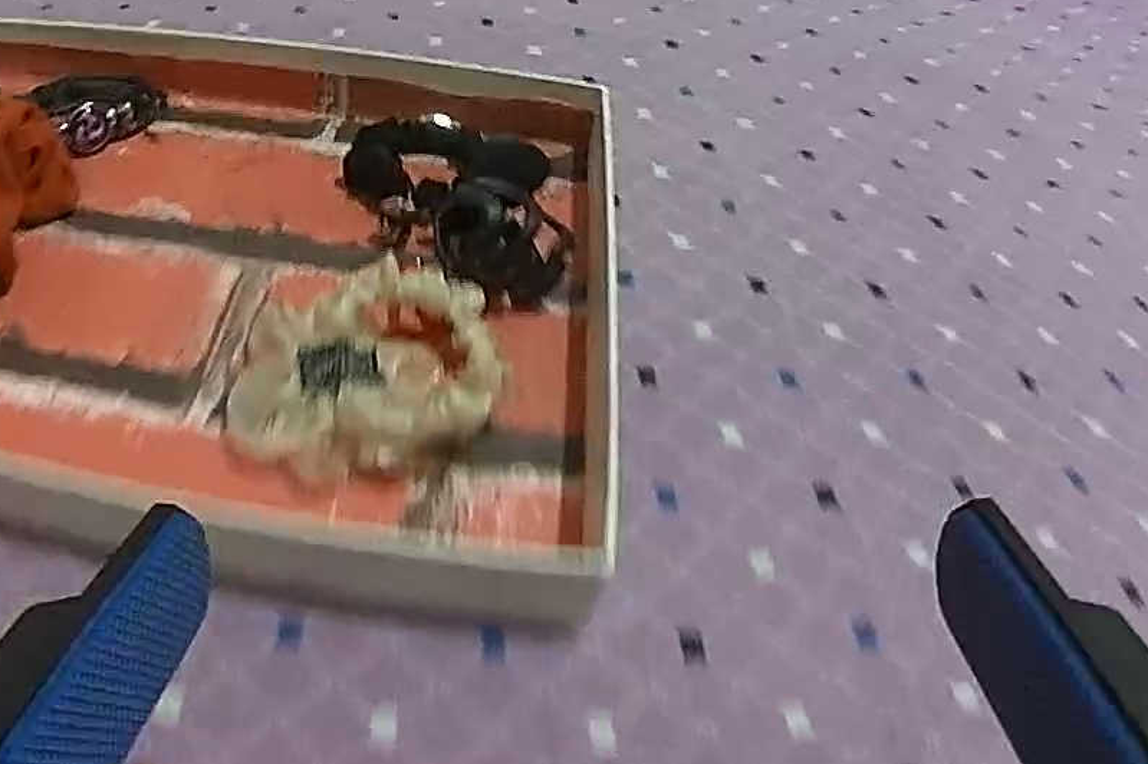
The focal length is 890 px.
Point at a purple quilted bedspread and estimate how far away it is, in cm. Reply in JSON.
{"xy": [951, 214], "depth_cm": 41.2}
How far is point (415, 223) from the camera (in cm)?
33.7
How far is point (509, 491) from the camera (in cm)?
25.4
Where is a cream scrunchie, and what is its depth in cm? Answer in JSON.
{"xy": [329, 395], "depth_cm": 24.8}
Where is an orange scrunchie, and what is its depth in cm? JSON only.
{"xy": [17, 175], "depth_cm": 27.5}
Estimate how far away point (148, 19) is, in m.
0.446
